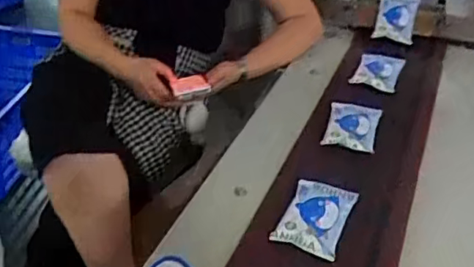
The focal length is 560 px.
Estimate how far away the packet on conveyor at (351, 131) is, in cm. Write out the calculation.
Endpoints: (327, 122), (376, 133)
Real span ≈ 8.8 cm
Span in the image = √((376 - 327)² + (133 - 122)²) = 50 px
Distance from the camera = focal length · real span / span in the image = 560 · 8.8 / 50 = 98.6 cm
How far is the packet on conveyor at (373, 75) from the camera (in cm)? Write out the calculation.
Endpoints: (349, 79), (395, 90)
Real span ≈ 9.8 cm
Span in the image = √((395 - 349)² + (90 - 79)²) = 47 px
Distance from the camera = focal length · real span / span in the image = 560 · 9.8 / 47 = 116.8 cm
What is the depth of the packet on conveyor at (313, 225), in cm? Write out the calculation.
Endpoints: (325, 183), (302, 250)
Real span ≈ 10.2 cm
Span in the image = √((325 - 302)² + (250 - 183)²) = 71 px
Distance from the camera = focal length · real span / span in the image = 560 · 10.2 / 71 = 80.5 cm
